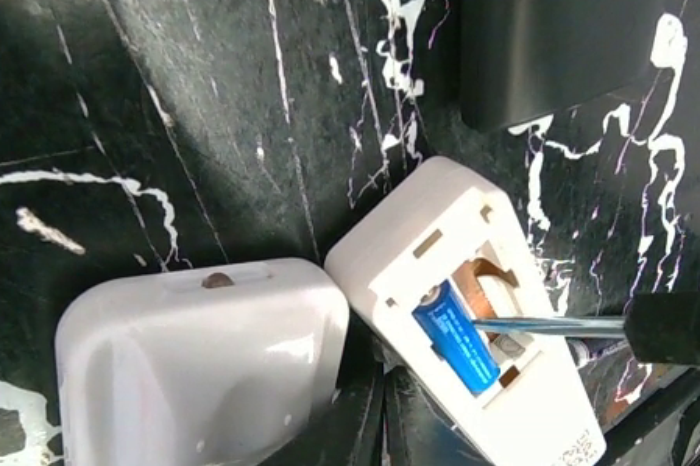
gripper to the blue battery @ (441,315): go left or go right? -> In this image, the blue battery @ (441,315) sits on the gripper's right.
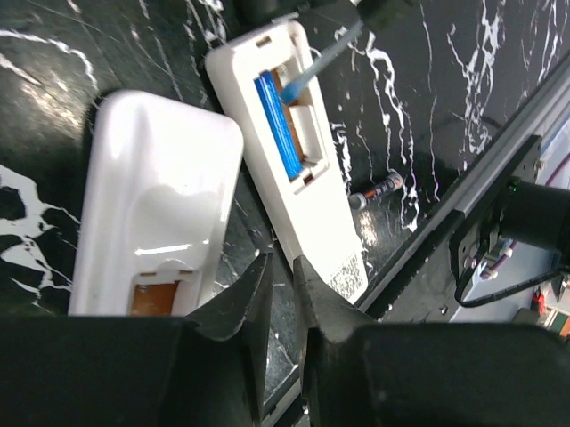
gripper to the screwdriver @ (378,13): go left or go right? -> In this image, the screwdriver @ (378,13) sits on the gripper's right.
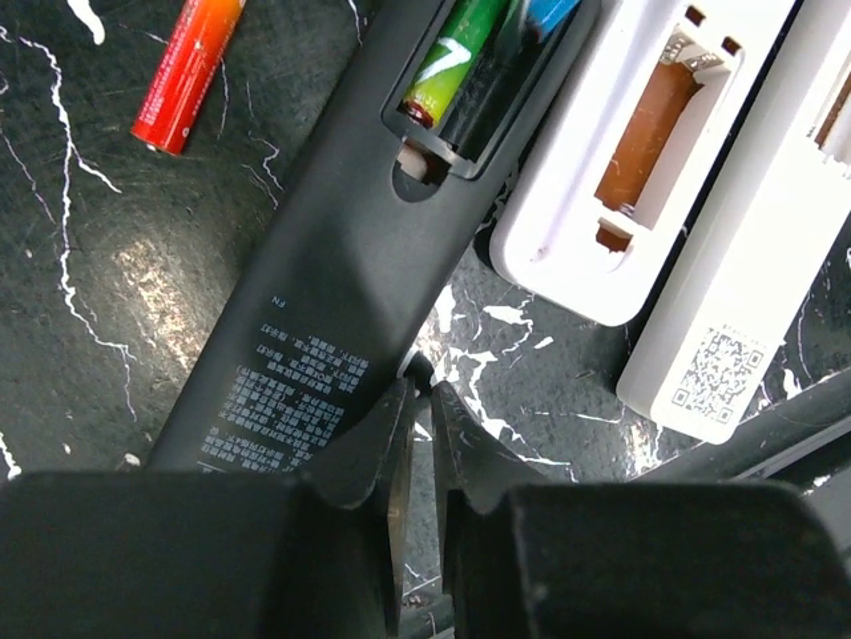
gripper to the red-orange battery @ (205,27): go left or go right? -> In this image, the red-orange battery @ (205,27) sits on the gripper's left.
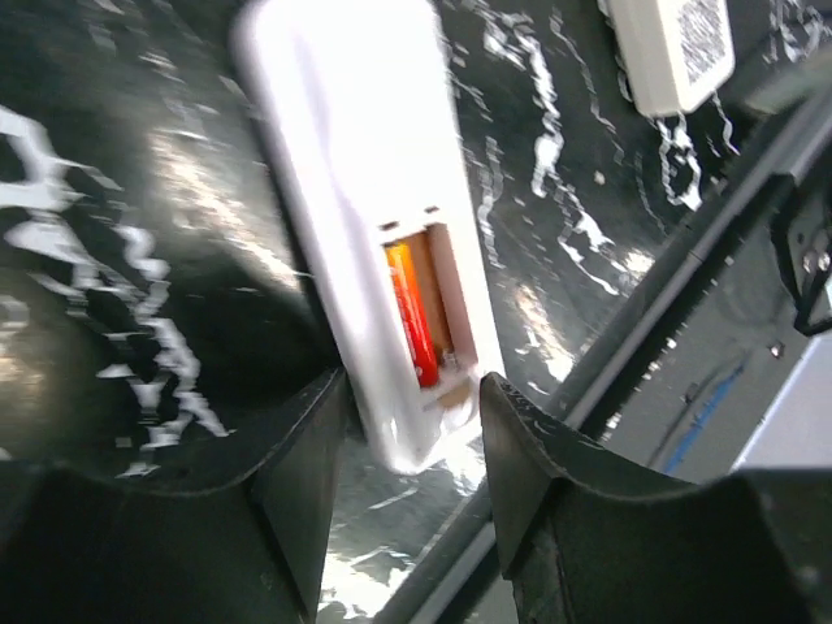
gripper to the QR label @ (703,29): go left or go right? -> In this image, the QR label @ (703,29) sits on the gripper's right.
